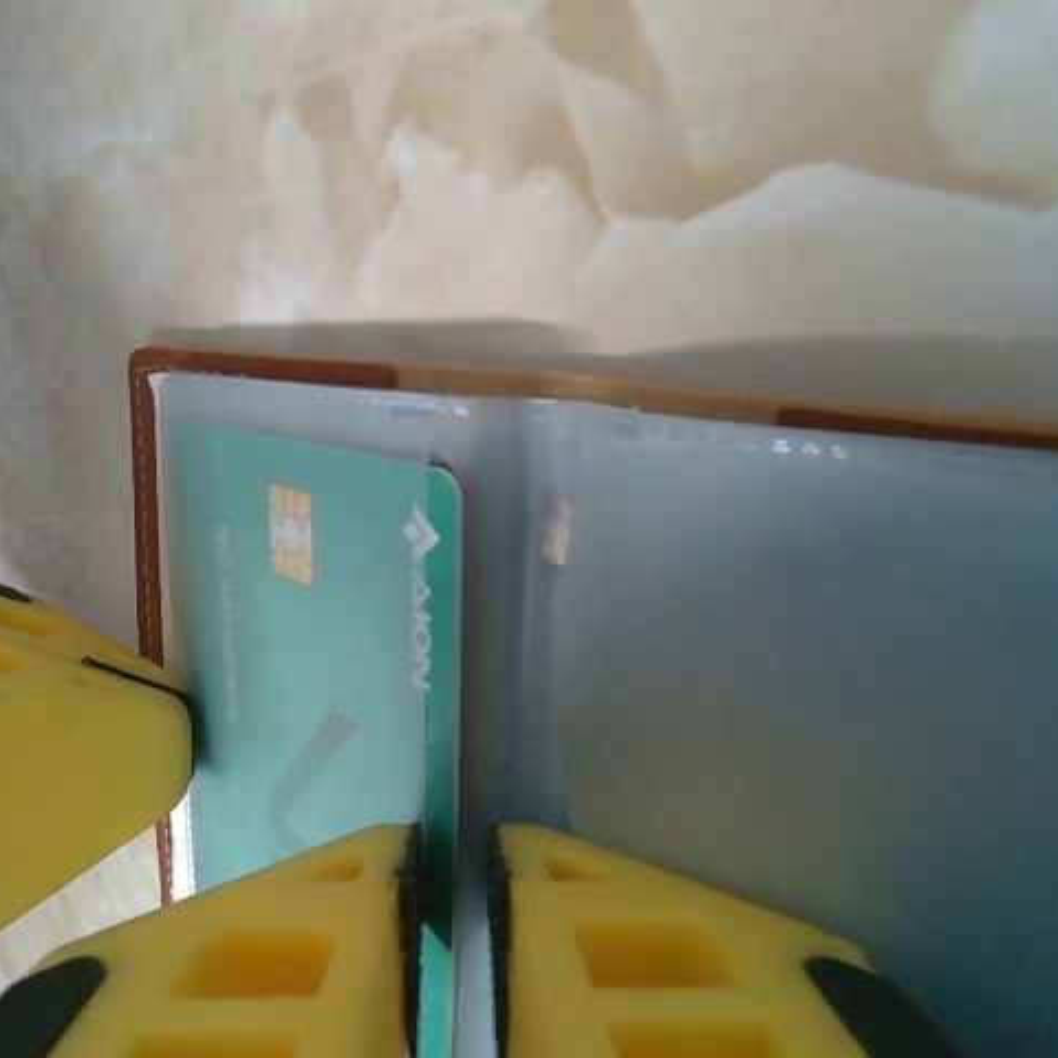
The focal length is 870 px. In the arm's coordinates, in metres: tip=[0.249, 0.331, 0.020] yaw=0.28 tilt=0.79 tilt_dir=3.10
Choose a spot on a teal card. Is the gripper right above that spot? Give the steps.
Teal card: pixel (325, 664)
Going straight down, the gripper lands at: (458, 866)
Error right in the picture ≈ -0.020 m
Error up in the picture ≈ 0.018 m
Picture right, in the arm's axes = (cos(yaw), sin(yaw)) = (cos(0.28), sin(0.28)) = (0.961, 0.276)
Picture up, in the arm's axes = (-sin(yaw), cos(yaw)) = (-0.276, 0.961)
Move = error right · picture right + error up · picture up = -0.020 · (0.961, 0.276) + 0.018 · (-0.276, 0.961) = (-0.024, 0.012) m
Goal = tip + move = (0.249, 0.331) + (-0.024, 0.012) = (0.225, 0.343) m
Length of the move = √((-0.024)² + 0.012²) = 0.027 m
Lined up (within 0.02 m)? 0.027 ≥ 0.02, so no
